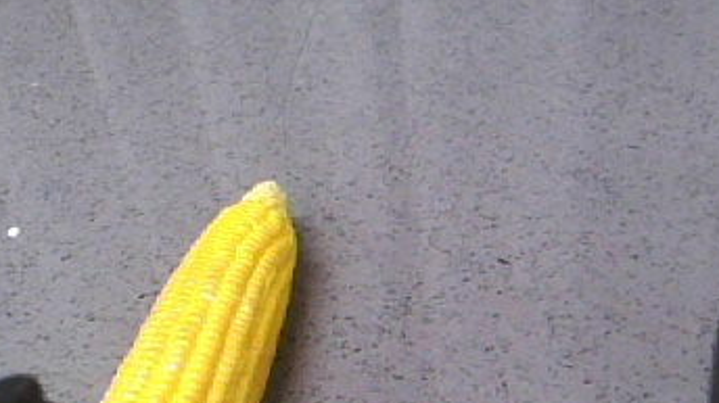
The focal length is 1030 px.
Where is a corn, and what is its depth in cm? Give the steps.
Location: (193, 374)
Opposite edges: (132, 349), (262, 401)
Apparent size = sqrt((262 - 132)^2 + (401 - 349)^2) = 140 px
True size ≈ 4.9 cm
Distance = focal length * true size / apparent size = 1030 * 4.9 / 140 = 36.0 cm
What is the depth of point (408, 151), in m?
0.52
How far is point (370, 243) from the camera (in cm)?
46.1
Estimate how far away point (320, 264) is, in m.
0.45
